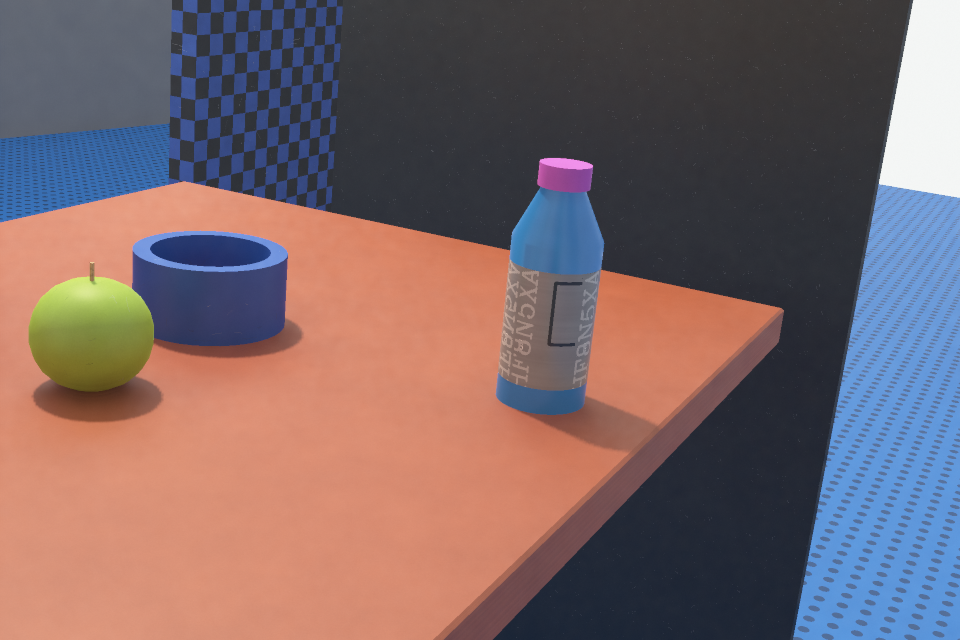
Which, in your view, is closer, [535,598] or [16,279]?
[16,279]

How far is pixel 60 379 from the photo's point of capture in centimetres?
69.3

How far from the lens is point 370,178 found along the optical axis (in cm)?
146.5

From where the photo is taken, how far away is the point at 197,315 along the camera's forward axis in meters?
0.79

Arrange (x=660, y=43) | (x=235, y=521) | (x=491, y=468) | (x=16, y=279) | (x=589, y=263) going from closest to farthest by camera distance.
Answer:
(x=235, y=521)
(x=491, y=468)
(x=589, y=263)
(x=16, y=279)
(x=660, y=43)

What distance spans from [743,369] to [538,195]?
0.26m

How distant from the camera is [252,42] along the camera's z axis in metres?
2.27

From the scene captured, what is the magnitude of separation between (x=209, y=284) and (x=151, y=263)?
0.04m

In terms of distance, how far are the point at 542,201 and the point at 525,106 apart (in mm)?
660

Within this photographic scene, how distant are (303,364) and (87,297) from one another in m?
0.15

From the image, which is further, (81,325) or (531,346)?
(531,346)

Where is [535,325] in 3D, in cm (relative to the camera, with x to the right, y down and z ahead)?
(3.1, 0.3, 72.7)

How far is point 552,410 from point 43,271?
1.311 feet

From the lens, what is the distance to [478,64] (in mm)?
1373

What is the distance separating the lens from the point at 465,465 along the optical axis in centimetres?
66.5

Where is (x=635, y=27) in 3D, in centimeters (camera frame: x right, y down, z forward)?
(15.5, -29.1, 128.8)

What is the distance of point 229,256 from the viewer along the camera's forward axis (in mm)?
870

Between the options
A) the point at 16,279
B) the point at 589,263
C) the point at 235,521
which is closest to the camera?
the point at 235,521

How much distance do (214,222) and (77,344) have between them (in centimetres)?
42.0

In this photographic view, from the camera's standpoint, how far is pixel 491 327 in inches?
34.89

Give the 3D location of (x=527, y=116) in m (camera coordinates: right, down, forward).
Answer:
(0.050, -0.214, 1.362)

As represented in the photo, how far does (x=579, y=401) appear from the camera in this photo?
29.60 inches
